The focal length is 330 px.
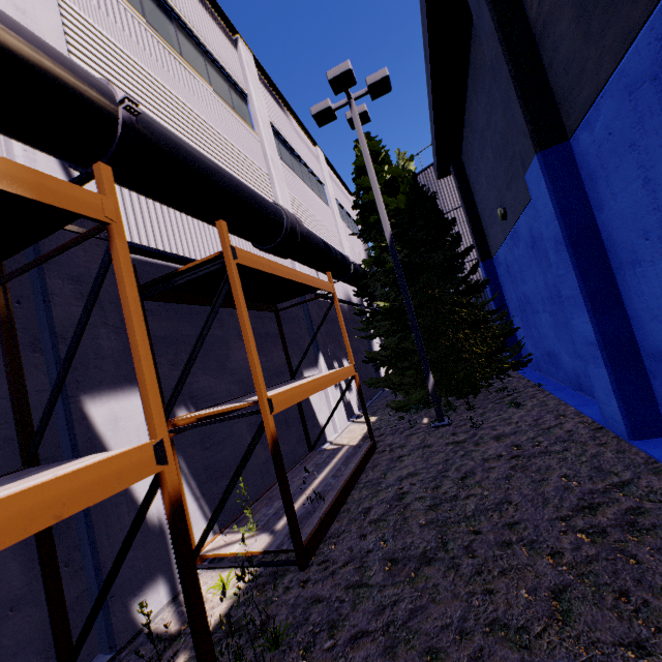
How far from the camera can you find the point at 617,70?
4020 mm

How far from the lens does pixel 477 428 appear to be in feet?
26.5

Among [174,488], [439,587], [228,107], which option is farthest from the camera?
[228,107]

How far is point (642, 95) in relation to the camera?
3.73 m

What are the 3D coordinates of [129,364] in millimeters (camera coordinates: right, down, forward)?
(-2833, 473, 4660)

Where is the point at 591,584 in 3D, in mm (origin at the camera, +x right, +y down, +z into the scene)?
(2335, 2279, 2971)

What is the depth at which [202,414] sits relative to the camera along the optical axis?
4898 mm

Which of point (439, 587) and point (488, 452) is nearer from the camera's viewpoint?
point (439, 587)

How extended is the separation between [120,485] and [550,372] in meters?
12.2

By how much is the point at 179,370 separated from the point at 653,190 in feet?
23.4

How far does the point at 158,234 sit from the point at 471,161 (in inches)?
504

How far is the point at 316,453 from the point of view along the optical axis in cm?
877

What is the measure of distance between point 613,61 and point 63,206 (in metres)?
6.16

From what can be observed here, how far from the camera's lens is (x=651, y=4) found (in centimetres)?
330

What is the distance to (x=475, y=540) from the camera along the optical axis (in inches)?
157

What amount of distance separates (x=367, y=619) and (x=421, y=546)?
118cm

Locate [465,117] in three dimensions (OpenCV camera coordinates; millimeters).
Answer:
(5024, -7950, 12320)

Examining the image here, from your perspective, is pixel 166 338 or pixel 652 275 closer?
pixel 652 275

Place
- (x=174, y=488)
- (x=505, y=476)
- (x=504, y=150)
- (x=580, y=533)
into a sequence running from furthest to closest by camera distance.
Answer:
(x=504, y=150) > (x=505, y=476) > (x=580, y=533) > (x=174, y=488)

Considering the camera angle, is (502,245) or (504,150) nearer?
(504,150)

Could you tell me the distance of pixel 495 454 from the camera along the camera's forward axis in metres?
6.28

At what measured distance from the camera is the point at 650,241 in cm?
430

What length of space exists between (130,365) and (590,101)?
751 cm
